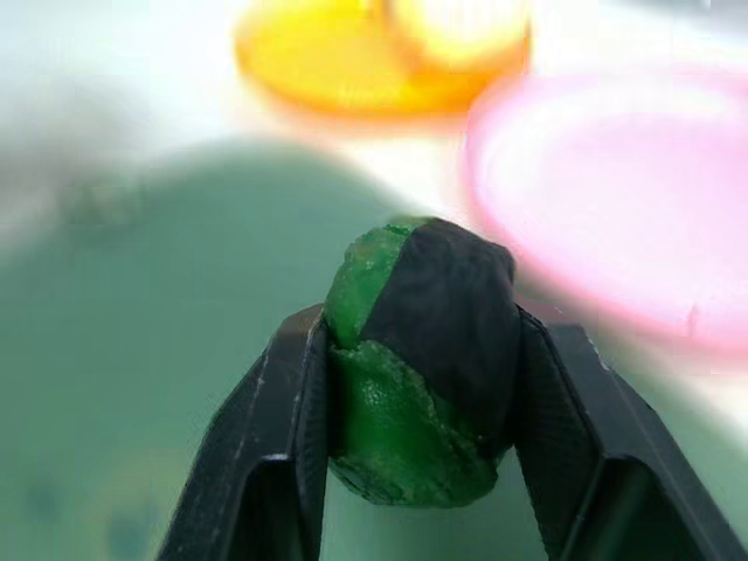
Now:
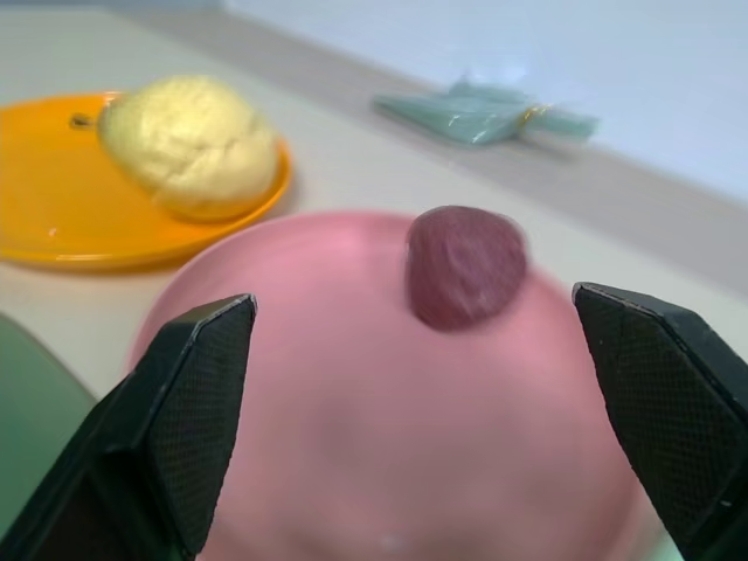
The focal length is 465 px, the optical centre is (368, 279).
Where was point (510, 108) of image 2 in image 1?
out of view
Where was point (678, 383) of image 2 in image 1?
on the gripper
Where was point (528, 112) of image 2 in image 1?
out of view
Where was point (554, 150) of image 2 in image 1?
out of view
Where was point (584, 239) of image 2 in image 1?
out of view
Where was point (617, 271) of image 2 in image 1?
out of view
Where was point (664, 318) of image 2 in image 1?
on the gripper
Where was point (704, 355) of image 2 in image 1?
on the gripper
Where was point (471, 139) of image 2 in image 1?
out of view
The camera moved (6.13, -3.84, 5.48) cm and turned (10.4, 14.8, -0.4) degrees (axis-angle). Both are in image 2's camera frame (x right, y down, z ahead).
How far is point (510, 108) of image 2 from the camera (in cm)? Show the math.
Match in image 1: out of view, so can't triangulate
Estimated depth: about 44.3 cm
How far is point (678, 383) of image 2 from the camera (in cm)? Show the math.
Match in image 1: it moves with the camera, so can't triangulate
Estimated depth: about 6.8 cm
